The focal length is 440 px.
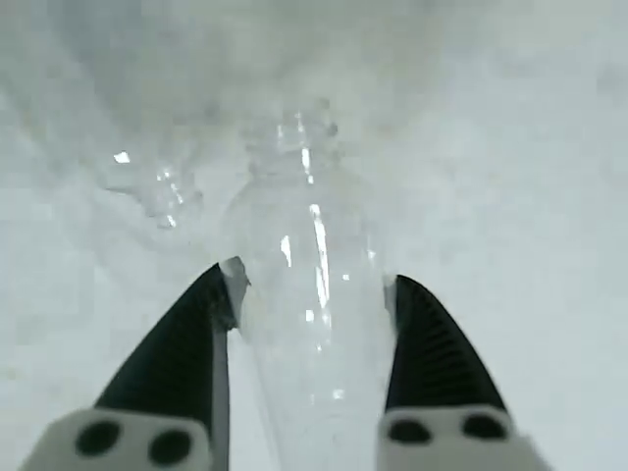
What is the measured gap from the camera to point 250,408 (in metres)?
0.220

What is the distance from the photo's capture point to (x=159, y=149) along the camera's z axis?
0.524 feet

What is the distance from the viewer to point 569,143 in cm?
17.8

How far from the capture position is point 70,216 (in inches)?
6.61

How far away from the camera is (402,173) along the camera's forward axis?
0.577 feet

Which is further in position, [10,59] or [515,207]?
[515,207]

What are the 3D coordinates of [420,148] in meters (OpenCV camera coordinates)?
(0.038, -0.034, 0.172)

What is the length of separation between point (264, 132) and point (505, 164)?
9.7 cm

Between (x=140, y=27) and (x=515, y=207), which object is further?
(x=515, y=207)

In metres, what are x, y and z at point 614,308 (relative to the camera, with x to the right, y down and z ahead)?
(0.147, 0.037, 0.224)

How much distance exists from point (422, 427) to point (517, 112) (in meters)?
0.135

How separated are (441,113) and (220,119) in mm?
81

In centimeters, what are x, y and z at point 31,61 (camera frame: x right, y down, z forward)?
(-9.4, -5.6, 14.2)

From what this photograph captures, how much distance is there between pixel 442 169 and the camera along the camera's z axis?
17.7cm

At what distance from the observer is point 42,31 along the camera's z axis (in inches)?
5.44

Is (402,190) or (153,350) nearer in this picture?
(153,350)

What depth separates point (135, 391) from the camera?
3.35 inches

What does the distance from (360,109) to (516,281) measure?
0.366 ft

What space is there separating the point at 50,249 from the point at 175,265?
47mm

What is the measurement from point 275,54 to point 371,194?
6.3cm

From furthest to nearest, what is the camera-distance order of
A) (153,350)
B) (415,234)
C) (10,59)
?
(415,234)
(10,59)
(153,350)

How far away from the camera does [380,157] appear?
0.172m

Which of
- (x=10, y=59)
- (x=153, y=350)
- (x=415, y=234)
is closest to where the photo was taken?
(x=153, y=350)
